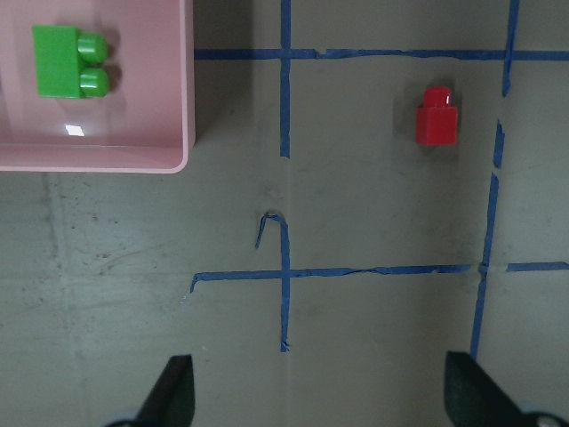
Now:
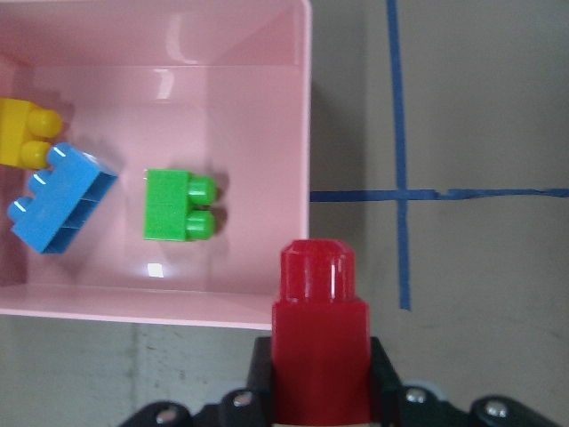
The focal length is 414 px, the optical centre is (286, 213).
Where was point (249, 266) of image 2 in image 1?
[147, 121]
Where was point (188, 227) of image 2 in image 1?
[82, 84]
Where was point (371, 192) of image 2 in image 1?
[258, 51]
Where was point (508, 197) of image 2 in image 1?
[377, 57]
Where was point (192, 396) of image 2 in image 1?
[106, 233]
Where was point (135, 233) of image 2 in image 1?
[30, 90]
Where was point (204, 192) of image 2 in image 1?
[94, 50]
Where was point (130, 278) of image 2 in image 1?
[32, 134]
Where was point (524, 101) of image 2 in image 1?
out of view
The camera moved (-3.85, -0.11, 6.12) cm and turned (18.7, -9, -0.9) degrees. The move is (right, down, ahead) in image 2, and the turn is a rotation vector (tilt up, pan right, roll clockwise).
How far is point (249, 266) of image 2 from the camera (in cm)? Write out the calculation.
In image 1: (147, 121)
Lens distortion: small
Corrected for the turn = (147, 121) rotated by (-18.7, 9, 0.9) degrees = (219, 257)
Parallax in x = 219 - 249 = -30 px
Pixels from centre = 219 - 286 = -67 px
Depth = (focal length * move right - pixels from centre * move ahead) / parallax = (414 * (-3.85) - (-67) * 6.12) / (-30) = (-1593.9 - (-410.04)) / (-30) = -1183.86 / (-30) = 39.5 cm
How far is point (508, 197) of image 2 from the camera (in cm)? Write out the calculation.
In image 1: (377, 57)
Lens distortion: small
Corrected for the turn = (377, 57) rotated by (-18.7, 9, 0.9) degrees = (442, 197)
Parallax in x = 442 - 508 = -66 px
Pixels from centre = 442 - 286 = 156 px
Depth = (focal length * move right - pixels from centre * move ahead) / parallax = (414 * (-3.85) - 156 * 6.12) / (-66) = (-1593.9 - 954.72) / (-66) = -2548.62 / (-66) = 38.6 cm
